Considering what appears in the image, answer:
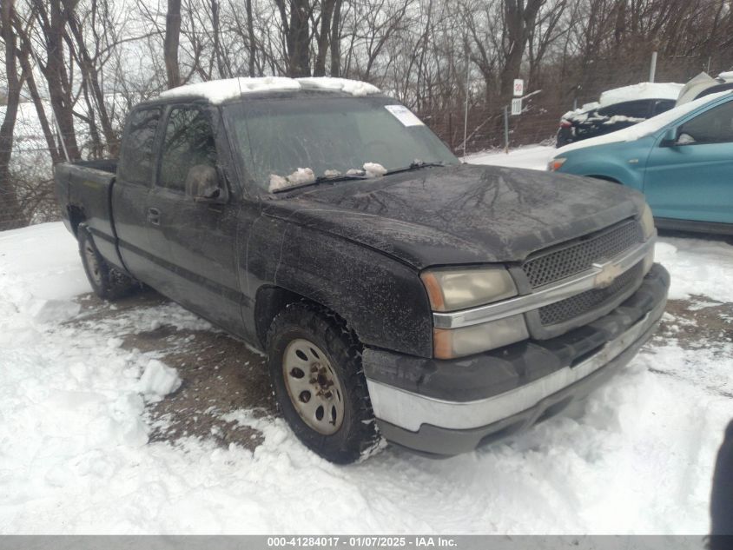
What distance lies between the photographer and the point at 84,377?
134 inches

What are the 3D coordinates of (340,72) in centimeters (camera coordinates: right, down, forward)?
(-88, -670, 1641)

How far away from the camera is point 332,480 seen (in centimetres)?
237

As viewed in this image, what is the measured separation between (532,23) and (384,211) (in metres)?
21.0

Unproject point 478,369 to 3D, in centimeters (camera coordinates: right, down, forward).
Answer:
(42, 36, 187)

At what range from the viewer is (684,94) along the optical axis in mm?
9052

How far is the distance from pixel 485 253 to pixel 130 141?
3.37 meters

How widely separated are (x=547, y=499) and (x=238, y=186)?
2.20 metres

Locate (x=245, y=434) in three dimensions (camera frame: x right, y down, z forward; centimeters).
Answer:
(-69, 91, 282)

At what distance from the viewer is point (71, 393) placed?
3.11m

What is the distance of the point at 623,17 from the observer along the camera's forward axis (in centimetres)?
2034

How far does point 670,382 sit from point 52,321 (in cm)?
502

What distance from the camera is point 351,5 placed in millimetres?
15781

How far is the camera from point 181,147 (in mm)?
3356

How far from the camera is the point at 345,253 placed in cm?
214

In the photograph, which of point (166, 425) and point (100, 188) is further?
point (100, 188)

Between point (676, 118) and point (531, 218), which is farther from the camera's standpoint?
point (676, 118)

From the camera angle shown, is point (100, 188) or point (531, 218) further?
point (100, 188)

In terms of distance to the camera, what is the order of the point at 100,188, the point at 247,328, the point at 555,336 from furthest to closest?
the point at 100,188 > the point at 247,328 > the point at 555,336

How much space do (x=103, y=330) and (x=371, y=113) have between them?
2.98 m

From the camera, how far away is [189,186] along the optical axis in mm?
2823

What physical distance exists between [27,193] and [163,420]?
9689 millimetres

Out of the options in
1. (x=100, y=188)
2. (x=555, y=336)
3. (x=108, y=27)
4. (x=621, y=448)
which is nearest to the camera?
(x=555, y=336)
